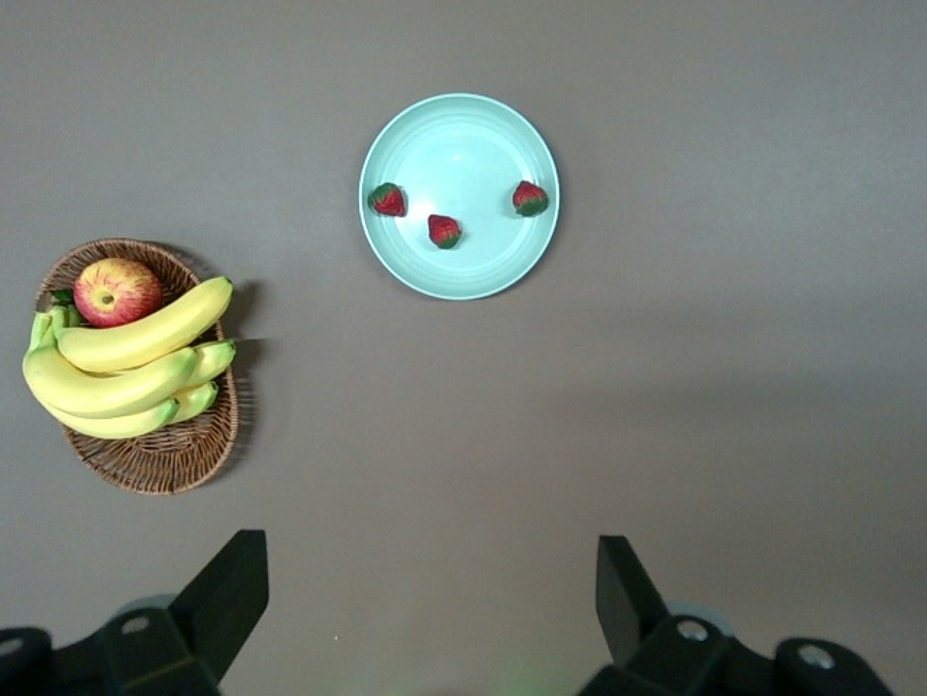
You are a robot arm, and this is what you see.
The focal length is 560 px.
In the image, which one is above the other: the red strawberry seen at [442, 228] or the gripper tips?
the red strawberry seen at [442, 228]
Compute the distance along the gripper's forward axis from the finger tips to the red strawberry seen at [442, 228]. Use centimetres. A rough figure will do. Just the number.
41
